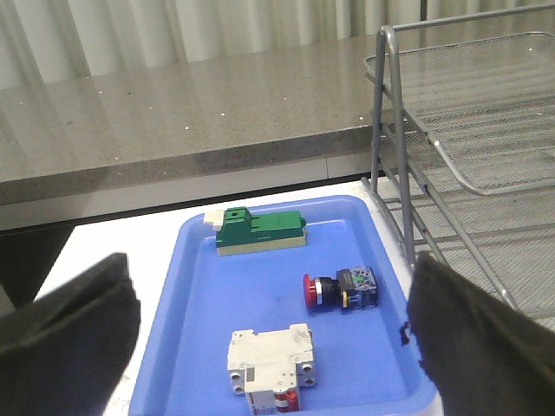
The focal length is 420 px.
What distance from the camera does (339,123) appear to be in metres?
0.67

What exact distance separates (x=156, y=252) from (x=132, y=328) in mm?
522

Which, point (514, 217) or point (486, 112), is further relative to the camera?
point (514, 217)

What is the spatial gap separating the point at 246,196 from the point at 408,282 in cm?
31.2

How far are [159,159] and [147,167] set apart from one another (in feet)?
0.08

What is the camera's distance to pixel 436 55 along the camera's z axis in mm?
623

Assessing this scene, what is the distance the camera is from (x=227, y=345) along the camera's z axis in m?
0.44

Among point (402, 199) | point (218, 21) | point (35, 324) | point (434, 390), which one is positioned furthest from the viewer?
point (218, 21)

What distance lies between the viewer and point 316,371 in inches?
15.71

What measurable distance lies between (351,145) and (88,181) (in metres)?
0.41

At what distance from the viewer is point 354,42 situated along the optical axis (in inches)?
43.84

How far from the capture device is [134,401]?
14.48 inches

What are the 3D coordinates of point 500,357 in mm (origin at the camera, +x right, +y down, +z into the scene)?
(38, 29, 74)

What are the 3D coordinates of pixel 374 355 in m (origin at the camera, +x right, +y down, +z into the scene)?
(0.091, 0.158, 0.405)

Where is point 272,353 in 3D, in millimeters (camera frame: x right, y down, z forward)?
(-5, 146, 380)

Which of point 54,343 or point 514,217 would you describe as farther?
point 514,217

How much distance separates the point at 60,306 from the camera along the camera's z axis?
0.247ft

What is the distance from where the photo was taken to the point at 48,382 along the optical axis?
7.1 cm

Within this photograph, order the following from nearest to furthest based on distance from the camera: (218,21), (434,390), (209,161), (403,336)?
(434,390)
(403,336)
(209,161)
(218,21)

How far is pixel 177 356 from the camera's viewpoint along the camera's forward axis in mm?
433

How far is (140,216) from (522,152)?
0.55m

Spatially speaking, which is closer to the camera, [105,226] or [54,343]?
[54,343]

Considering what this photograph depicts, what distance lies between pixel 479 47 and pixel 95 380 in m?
0.67
